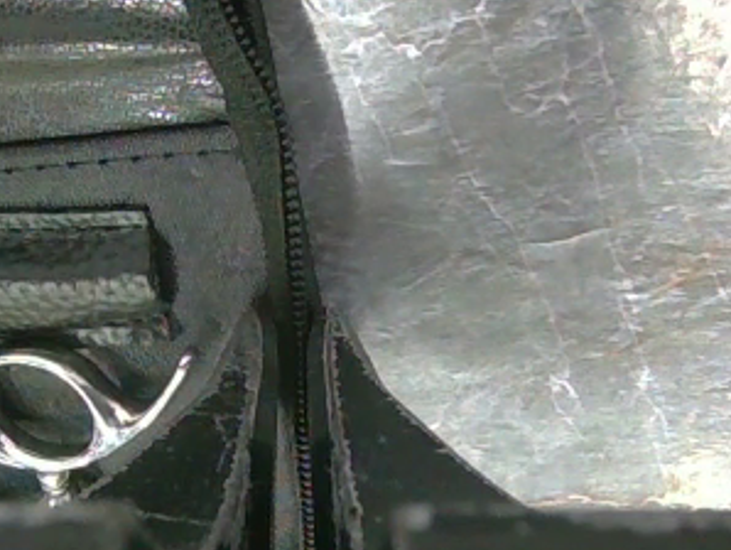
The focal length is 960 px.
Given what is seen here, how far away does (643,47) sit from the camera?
0.409 ft

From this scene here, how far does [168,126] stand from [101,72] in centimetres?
1.2

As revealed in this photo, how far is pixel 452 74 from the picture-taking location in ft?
0.429

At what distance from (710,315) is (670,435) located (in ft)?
0.074

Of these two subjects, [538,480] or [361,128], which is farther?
[538,480]

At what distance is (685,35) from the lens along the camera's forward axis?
0.403 ft

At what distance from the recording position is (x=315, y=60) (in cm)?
13.3

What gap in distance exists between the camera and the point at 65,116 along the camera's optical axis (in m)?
0.138

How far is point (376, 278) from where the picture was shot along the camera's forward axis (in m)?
0.149

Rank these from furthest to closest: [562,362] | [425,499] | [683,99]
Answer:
[562,362] > [683,99] > [425,499]

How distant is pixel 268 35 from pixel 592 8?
0.142 ft

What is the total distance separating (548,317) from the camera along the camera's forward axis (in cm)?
14.8

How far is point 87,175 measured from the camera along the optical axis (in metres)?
0.141

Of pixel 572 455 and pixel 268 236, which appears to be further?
pixel 572 455

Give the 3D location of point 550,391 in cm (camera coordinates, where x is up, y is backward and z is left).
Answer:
(-1.8, -15.4, -2.9)

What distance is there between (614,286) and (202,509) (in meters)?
0.084

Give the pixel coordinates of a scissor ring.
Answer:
(33, 411)

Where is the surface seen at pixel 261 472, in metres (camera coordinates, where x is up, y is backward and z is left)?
(-0.020, -0.099, 0.011)
